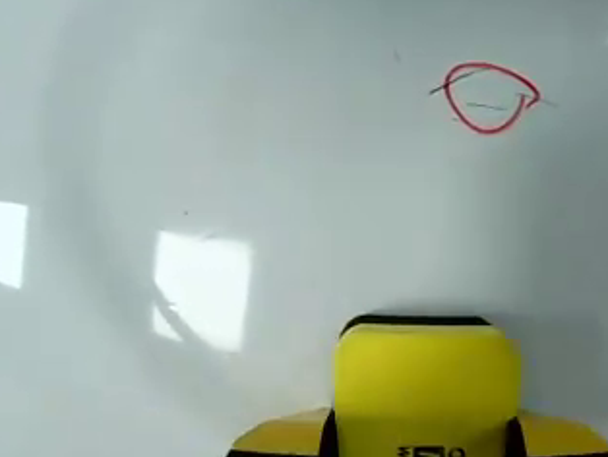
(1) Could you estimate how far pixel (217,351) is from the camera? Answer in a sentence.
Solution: Pixel (217,351) sits about 133 millimeters away.
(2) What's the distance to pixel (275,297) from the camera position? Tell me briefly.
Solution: 129 millimeters.
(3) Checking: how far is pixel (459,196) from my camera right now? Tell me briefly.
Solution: 119 millimeters or so.
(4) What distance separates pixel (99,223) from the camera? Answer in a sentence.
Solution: It's about 145 millimeters away.
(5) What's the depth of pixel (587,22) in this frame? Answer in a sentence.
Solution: That's 112 millimeters.
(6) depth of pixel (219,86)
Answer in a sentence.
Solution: I'd say 137 millimeters.
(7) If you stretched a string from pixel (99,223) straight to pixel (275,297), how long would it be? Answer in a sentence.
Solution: I'd say 77 millimeters.
